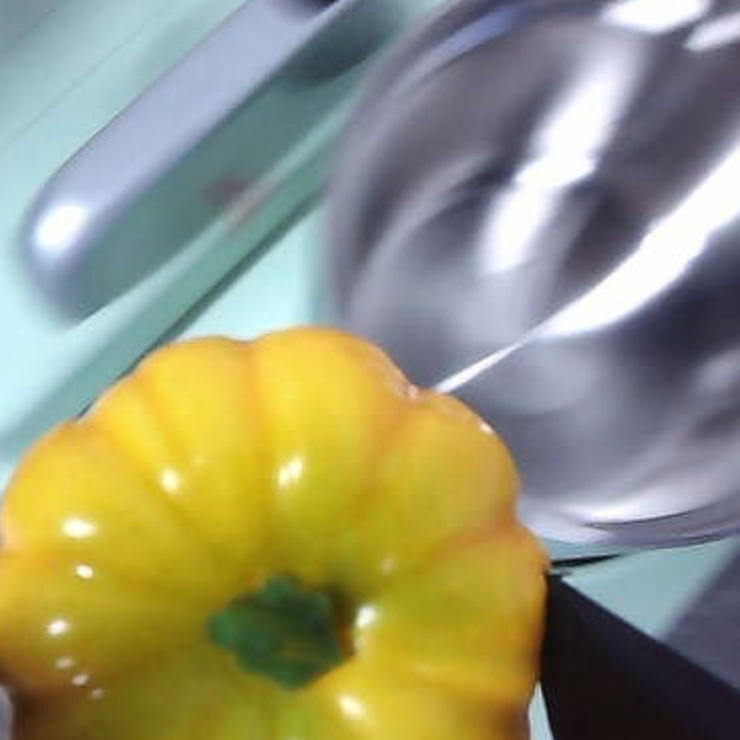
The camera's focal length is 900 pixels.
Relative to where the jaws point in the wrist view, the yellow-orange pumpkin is 0.6 inches up.
